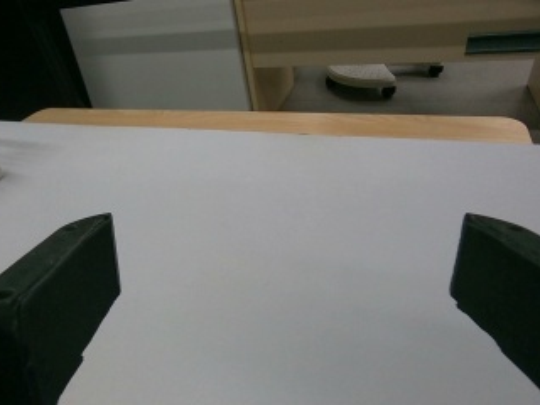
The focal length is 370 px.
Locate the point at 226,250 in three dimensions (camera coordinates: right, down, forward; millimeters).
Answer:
(-36, 40, 306)

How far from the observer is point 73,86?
1.492 metres

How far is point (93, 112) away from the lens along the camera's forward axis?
0.648 meters

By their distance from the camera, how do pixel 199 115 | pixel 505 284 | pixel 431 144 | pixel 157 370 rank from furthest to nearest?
1. pixel 199 115
2. pixel 431 144
3. pixel 157 370
4. pixel 505 284

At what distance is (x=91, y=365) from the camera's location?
237mm

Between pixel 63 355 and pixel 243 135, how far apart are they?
40.6cm

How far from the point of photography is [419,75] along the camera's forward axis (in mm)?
1978

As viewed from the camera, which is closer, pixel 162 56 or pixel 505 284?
pixel 505 284

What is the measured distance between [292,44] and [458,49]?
57.9 centimetres

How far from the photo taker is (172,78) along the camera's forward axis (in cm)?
162.0

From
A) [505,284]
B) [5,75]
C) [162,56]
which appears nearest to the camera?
[505,284]

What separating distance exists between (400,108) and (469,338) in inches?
64.97

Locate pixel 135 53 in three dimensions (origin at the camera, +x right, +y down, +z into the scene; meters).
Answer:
(-0.595, -0.662, 1.588)

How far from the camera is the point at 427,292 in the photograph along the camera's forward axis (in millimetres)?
252

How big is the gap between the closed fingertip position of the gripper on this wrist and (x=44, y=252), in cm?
6.4

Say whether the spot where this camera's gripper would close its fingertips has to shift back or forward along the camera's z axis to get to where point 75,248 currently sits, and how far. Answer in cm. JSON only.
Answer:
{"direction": "back", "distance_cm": 4.1}

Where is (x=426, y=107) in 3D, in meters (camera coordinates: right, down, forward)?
(0.708, -0.435, 1.704)

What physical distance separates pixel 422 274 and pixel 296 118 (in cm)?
31.4

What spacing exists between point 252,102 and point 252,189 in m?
1.308

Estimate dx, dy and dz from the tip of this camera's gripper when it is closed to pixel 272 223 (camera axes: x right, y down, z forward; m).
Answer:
(-0.001, 0.012, 0.213)

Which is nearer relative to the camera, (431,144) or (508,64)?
(431,144)

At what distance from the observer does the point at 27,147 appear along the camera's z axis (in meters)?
0.518

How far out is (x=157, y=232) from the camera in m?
0.335

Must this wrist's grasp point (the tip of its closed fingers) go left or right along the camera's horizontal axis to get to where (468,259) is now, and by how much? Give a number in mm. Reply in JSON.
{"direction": "right", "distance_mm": 45}

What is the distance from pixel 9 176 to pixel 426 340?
50.8 centimetres

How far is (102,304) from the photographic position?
0.083 metres

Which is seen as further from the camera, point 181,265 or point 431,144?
point 431,144
